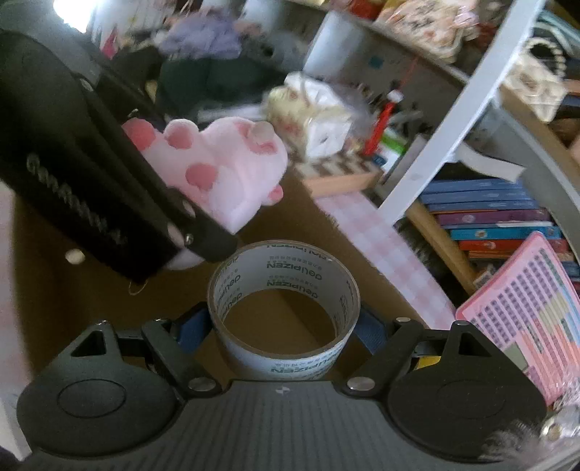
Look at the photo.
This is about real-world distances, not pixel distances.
line length the spot at [456, 309] to the spot at [268, 156]:
0.436 m
the spot at [344, 277] camera distance:
0.138 m
estimated depth of the spot at [456, 309]:
0.394 m
the spot at [160, 164] camera range:
0.124 m
3D distance between the spot at [344, 277] and the spot at [400, 299]:
0.068 m
nearer the camera, the spot at [431, 234] or the spot at [268, 156]:
the spot at [268, 156]
